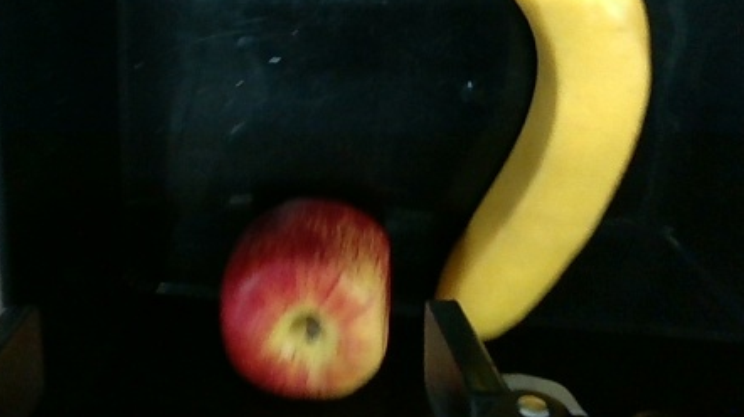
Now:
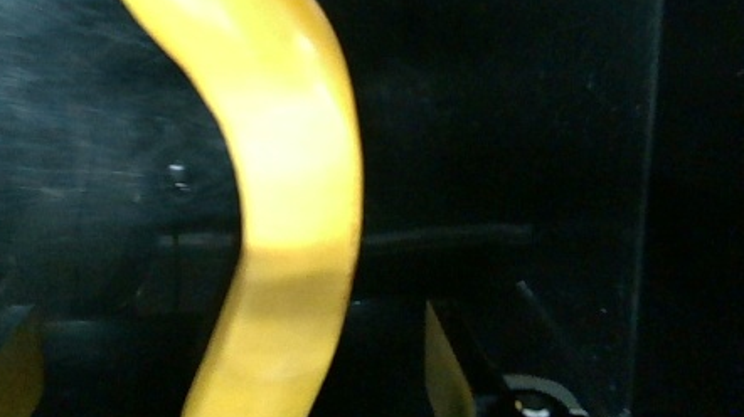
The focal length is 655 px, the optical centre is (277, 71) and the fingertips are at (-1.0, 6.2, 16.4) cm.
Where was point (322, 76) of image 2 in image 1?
[635, 25]
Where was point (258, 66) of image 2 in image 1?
[593, 11]
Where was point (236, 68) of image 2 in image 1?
[576, 10]
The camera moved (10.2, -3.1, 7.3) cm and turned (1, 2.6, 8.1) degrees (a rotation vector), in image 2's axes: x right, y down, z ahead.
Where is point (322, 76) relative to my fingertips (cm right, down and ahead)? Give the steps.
In image 1: (635, 25)
Lens distortion: small
Without the rotation = (635, 25) rotated by (-1, -2.6, -8.1) degrees = (588, -9)
Disparity in x = 588 − 322 = 266 px
Pixels from centre = 588 − 277 = 311 px
Depth = (focal length × move right − pixels from centre × move ahead) / disparity = (655 × 10.2 − 311 × 7.3) / 266 = (6681 − 2270.3) / 266 = 4410.7 / 266 = 16.6 cm
Right of the camera = (x − centre x) × depth / focal length = (322 − 277) × 16.6 / 655 = 1.1 cm
Down from the camera = (y − centre y) × depth / focal length = (76 − 71) × 16.6 / 655 = 0.1 cm
Offset = (right, down, depth) − fingertips = (1.1, 0.1, 16.6) − (-1.0, 6.2, 16.4) = (2.1, -6.1, 0.2) cm
If I closed now, would that point be between the fingertips? no
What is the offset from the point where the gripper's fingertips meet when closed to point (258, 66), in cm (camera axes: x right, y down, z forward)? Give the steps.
In image 1: (593, 11)
Lens distortion: small
Without the rotation = (593, 11) rotated by (-1, -2.6, -8.1) degrees = (546, -17)
Disparity in x = 546 − 258 = 288 px
Pixels from centre = 546 − 277 = 269 px
Depth = (focal length × move right − pixels from centre × move ahead) / disparity = (655 × 10.2 − 269 × 7.3) / 288 = (6681 − 1963.7) / 288 = 4717.3 / 288 = 16.4 cm
Right of the camera = (x − centre x) × depth / focal length = (258 − 277) × 16.4 / 655 = -0.5 cm
Down from the camera = (y − centre y) × depth / focal length = (66 − 71) × 16.4 / 655 = -0.1 cm
Offset = (right, down, depth) − fingertips = (-0.5, -0.1, 16.4) − (-1.0, 6.2, 16.4) = (0.5, -6.3, 0.0) cm
If I closed now, would that point be between the fingertips? no
